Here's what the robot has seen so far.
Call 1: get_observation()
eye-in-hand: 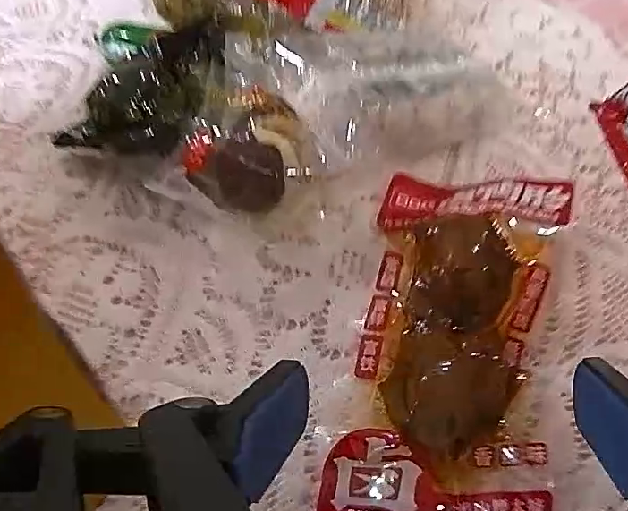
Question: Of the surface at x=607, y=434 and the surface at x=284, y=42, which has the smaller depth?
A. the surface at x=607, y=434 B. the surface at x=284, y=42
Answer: A.

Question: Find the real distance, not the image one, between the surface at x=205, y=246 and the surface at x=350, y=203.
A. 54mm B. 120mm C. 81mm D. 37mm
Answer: A.

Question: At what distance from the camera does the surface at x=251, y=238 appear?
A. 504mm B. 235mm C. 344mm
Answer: B.

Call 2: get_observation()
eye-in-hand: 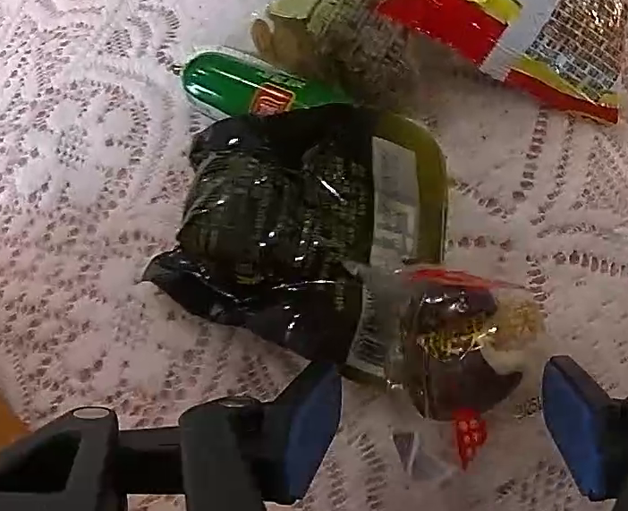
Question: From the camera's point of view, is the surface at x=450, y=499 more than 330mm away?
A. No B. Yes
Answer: A.

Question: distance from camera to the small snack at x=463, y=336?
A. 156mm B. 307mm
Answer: A.

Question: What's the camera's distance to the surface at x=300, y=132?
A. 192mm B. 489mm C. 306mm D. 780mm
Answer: A.

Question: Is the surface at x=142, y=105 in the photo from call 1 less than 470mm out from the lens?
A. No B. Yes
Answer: B.

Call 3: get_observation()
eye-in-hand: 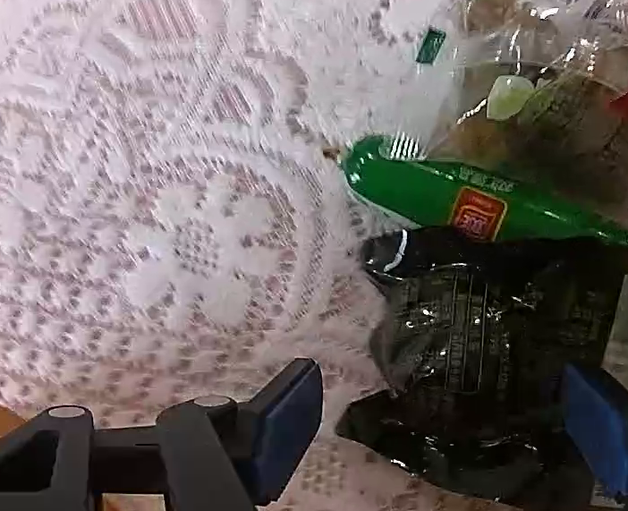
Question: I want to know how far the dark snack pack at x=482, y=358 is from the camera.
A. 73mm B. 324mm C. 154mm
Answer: C.

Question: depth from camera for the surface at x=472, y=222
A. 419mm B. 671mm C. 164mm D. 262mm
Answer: C.

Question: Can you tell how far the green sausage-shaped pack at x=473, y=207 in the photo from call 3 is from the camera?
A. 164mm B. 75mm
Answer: A.

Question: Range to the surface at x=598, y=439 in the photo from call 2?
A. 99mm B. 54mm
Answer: A.

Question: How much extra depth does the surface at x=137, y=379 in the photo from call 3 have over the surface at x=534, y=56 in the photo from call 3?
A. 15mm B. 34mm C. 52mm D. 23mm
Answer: C.

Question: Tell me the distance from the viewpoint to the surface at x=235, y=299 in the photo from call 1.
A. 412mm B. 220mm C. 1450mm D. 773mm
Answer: B.

